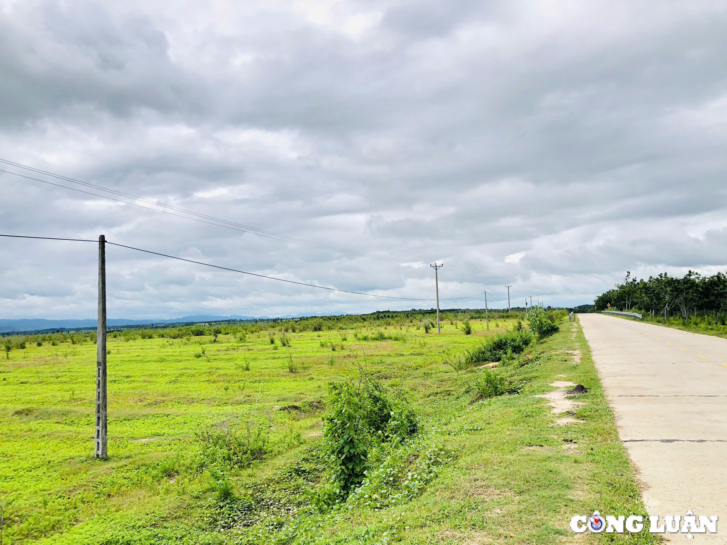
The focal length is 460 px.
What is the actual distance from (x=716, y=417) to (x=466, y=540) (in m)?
6.76

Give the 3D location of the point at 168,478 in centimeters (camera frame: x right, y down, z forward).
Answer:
(-468, 494, 1110)

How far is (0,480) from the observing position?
1044 centimetres

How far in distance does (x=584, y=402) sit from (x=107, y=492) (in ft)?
36.1

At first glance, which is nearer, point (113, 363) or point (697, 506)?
point (697, 506)

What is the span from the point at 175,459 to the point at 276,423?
408cm

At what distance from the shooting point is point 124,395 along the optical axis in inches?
795

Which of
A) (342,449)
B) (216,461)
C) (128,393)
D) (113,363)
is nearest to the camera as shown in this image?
(342,449)

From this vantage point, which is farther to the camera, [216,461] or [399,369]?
[399,369]

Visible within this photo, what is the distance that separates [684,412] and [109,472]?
12.9 m

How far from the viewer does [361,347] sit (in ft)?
124

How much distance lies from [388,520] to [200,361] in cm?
2697

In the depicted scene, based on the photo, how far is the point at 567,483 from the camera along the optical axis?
6110 mm

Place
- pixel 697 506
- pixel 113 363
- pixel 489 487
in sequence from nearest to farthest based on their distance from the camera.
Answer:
1. pixel 697 506
2. pixel 489 487
3. pixel 113 363

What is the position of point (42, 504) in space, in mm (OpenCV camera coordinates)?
(-6472, 4686, 9303)

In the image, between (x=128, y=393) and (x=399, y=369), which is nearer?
(x=128, y=393)

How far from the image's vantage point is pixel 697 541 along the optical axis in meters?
4.55

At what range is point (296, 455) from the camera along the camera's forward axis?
472 inches

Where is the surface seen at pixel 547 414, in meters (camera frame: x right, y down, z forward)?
(4.00, 3.10, 10.07)

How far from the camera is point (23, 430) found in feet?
46.7

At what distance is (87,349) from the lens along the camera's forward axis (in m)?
42.2

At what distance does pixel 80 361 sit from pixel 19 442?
69.7 ft

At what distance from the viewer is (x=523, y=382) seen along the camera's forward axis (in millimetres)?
15737
